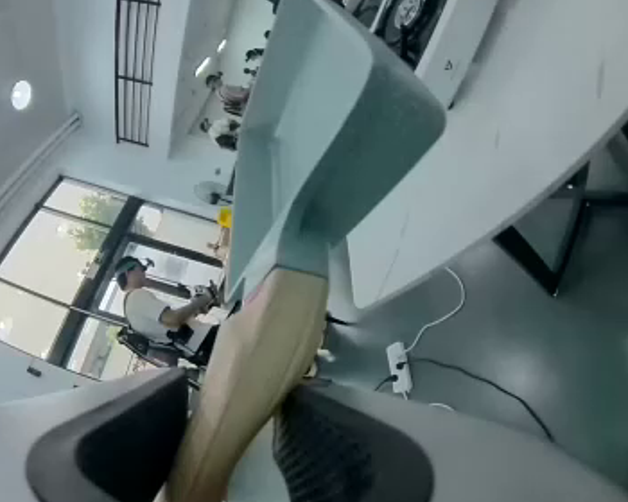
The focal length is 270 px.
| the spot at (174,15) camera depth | 3005 mm |
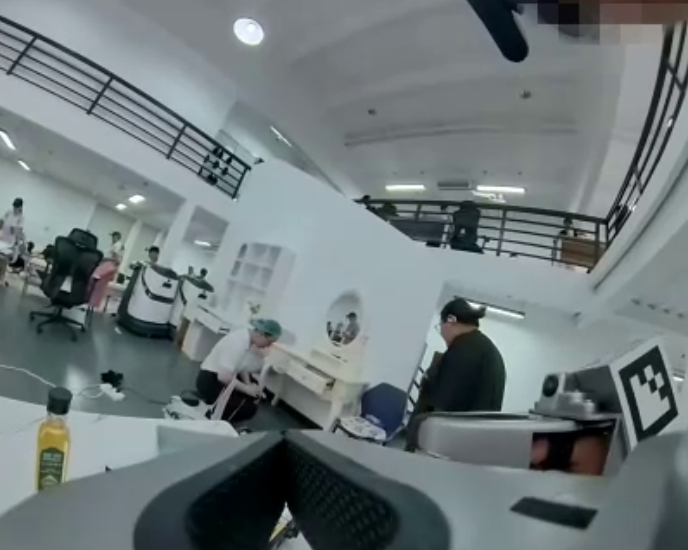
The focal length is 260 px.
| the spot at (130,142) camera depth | 3005 mm |
